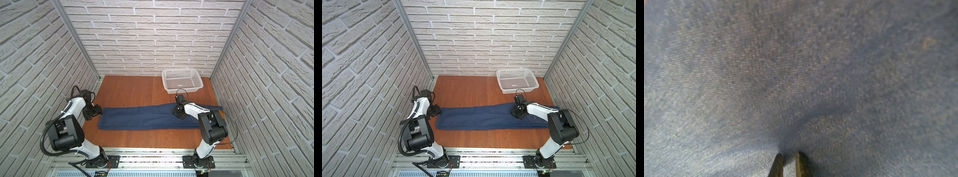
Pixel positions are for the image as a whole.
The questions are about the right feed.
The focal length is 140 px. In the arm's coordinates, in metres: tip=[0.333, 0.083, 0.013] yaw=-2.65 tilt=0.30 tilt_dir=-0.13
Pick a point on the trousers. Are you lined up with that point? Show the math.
Trousers: at (793, 57)
Going straight down, the gripper lands at: (788, 161)
Offset right in the picture ≈ 0.002 m
Offset up in the picture ≈ 0.066 m
Picture right, in the arm's axes = (cos(yaw), sin(yaw)) = (cos(-2.65), sin(-2.65)) = (-0.882, -0.472)
Picture up, in the arm's axes = (-sin(yaw), cos(yaw)) = (0.472, -0.882)
Move = offset right × picture right + offset up × picture up = 0.002 × (-0.882, -0.472) + 0.066 × (0.472, -0.882) = (0.029, -0.059) m
New position = tip + move = (0.333, 0.083) + (0.029, -0.059) = (0.362, 0.024) m
Length of the move = √(0.029² + (-0.059)²) = 0.066 m
Lined up (within 0.02 m)? 0.066 ≥ 0.02, so no
